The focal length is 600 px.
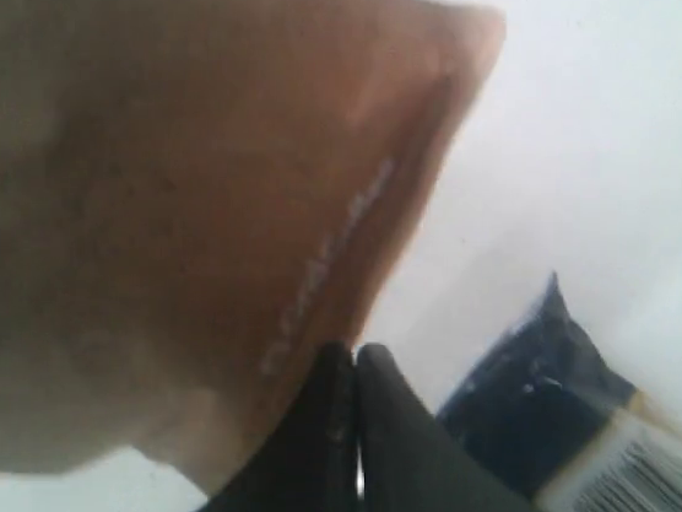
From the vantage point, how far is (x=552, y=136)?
0.195 metres

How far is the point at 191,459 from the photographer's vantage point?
0.202 metres

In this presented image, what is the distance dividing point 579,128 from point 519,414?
94 mm

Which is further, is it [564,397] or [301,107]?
[301,107]

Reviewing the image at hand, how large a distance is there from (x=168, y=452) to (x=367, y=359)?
0.124 meters

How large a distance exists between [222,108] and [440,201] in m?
0.084

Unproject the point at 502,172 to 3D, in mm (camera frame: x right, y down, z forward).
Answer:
(53, -27, 197)

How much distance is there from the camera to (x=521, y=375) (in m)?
0.158

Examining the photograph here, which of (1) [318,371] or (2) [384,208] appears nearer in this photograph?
(1) [318,371]

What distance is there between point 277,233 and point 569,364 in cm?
9.9

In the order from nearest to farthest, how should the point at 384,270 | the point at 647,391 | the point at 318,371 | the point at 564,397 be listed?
the point at 318,371 → the point at 564,397 → the point at 647,391 → the point at 384,270

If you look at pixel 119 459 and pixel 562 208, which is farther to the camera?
pixel 119 459

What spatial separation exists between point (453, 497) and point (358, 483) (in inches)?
1.53

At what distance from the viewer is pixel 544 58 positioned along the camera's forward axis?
0.660 feet

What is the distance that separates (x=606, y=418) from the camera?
0.148 metres

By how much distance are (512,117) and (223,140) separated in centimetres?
9.9

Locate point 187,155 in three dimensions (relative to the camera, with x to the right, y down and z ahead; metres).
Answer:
(-0.054, -0.035, 0.212)

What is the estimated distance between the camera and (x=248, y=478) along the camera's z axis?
0.076m

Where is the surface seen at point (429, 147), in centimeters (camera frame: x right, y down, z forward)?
(3.1, -3.7, 20.6)

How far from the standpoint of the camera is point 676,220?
6.99 inches

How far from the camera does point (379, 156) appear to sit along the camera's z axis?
20.8cm

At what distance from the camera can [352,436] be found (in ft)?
0.317

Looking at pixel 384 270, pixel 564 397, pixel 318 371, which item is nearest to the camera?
pixel 318 371
